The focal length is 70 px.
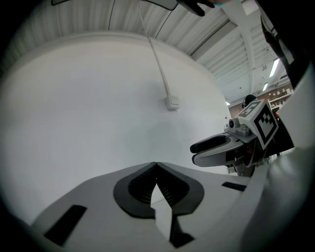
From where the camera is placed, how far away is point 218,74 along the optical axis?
1.658 meters

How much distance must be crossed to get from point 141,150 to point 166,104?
31.9 centimetres

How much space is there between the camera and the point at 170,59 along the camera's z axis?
2.210ft

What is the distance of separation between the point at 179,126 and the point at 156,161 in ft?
0.877

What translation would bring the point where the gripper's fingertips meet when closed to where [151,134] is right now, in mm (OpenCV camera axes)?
(-41, -8, 278)

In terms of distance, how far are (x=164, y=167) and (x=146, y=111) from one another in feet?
1.159

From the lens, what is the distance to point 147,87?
446 mm

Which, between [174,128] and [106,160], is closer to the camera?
[106,160]

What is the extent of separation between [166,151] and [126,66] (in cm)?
61.3

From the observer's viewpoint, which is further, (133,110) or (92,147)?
(133,110)

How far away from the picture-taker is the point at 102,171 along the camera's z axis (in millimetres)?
246

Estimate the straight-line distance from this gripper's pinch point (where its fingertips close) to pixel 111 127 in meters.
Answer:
0.299

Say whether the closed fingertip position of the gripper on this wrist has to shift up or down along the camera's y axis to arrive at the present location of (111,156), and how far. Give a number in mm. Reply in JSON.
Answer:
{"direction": "down", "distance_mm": 81}

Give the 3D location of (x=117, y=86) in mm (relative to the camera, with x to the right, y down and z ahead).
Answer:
(-226, -221, 359)

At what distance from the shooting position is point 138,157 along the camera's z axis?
0.330 meters

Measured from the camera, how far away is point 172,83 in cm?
56.3

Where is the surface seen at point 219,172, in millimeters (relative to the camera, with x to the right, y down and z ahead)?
(726, 548, 639)

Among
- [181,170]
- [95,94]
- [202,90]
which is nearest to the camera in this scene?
[181,170]

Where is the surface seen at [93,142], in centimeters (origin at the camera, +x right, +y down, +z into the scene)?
(-28.1, 7.3, 25.8)

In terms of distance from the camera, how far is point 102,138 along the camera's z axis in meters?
0.280

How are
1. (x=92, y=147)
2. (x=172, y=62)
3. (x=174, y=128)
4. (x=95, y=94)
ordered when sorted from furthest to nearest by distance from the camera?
1. (x=172, y=62)
2. (x=174, y=128)
3. (x=95, y=94)
4. (x=92, y=147)

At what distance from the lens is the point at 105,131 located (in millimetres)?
293

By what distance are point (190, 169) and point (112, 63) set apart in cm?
66.4

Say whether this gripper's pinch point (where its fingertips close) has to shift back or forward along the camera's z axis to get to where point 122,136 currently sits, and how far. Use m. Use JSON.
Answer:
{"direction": "forward", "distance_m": 0.211}

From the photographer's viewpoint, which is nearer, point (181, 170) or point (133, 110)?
point (181, 170)

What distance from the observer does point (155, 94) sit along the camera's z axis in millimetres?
459

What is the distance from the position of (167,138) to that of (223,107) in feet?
4.874
